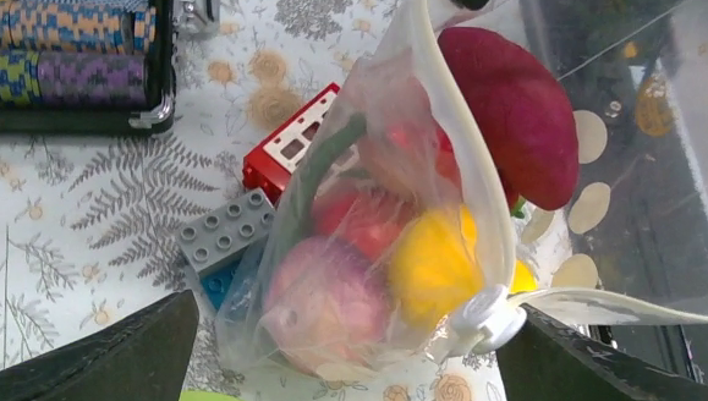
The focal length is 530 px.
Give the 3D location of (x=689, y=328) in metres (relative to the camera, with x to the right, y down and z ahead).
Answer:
(0.263, 0.100, 0.404)

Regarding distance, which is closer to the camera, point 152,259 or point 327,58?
point 152,259

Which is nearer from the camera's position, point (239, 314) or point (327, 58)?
point (239, 314)

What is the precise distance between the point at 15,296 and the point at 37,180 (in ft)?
0.27

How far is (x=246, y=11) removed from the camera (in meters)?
0.46

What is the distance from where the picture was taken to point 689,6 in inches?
9.32

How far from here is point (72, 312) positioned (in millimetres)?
330

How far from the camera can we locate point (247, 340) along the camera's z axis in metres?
0.32

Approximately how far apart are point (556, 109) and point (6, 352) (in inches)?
13.38

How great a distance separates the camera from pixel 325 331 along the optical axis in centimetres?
24.9

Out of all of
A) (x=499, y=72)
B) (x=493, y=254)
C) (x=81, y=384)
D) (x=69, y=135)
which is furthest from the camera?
(x=69, y=135)

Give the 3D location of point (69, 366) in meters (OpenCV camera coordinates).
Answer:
(-0.050, 0.029, 0.089)

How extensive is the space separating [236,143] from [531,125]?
242mm

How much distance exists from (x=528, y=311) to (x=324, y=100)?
298mm

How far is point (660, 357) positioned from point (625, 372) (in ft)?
1.21

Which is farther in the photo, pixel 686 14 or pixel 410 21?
pixel 686 14

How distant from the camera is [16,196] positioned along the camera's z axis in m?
0.36

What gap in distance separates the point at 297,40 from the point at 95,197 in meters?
0.21

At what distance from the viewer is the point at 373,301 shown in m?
0.23

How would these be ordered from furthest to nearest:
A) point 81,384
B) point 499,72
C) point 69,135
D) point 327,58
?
point 327,58
point 69,135
point 499,72
point 81,384

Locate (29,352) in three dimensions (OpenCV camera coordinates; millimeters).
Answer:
(-201, 94, 315)

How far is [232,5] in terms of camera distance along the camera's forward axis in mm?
462

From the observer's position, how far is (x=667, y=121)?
0.25 metres
